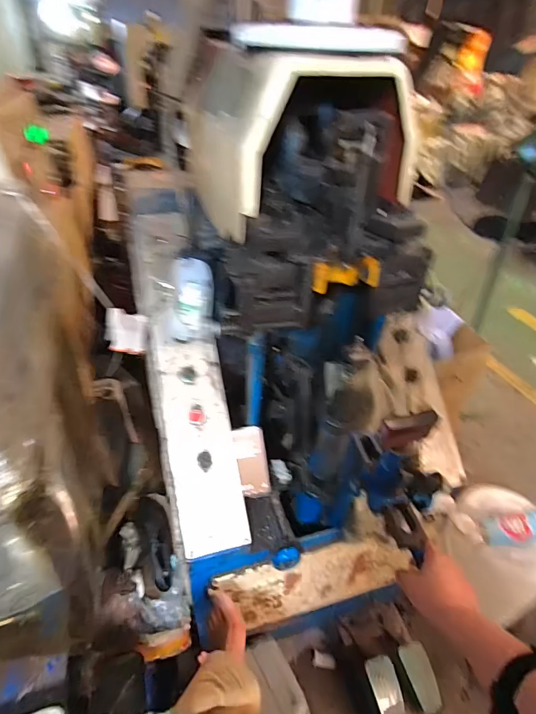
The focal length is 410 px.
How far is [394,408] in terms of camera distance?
0.910 meters

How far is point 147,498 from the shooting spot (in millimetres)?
1078

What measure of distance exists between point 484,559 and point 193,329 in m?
1.086

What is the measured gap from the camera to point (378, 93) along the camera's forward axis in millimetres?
776

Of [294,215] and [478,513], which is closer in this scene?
[294,215]

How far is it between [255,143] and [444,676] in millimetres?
1412

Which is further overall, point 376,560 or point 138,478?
point 138,478

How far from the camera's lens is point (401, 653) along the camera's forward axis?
1.132 meters

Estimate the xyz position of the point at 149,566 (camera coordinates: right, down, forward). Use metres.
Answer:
(-0.299, 0.528, 1.038)

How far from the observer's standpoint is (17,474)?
0.436 metres

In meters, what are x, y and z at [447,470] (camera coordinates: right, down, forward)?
(0.420, 0.265, 0.964)

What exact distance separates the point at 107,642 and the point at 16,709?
398mm

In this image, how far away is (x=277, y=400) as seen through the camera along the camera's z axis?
1282 millimetres

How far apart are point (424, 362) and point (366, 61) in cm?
61.8

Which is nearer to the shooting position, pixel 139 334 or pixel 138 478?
pixel 139 334

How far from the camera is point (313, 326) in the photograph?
114.0 cm

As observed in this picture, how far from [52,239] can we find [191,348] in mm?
332

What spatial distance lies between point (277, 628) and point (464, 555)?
600 mm

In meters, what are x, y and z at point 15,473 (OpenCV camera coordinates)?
(-0.266, 0.123, 0.434)

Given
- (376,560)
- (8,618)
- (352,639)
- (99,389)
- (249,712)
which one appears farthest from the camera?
(99,389)

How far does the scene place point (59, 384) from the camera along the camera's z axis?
0.905 meters

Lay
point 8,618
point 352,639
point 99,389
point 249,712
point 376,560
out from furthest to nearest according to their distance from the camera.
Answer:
1. point 99,389
2. point 352,639
3. point 376,560
4. point 8,618
5. point 249,712

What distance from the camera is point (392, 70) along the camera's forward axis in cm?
61.7
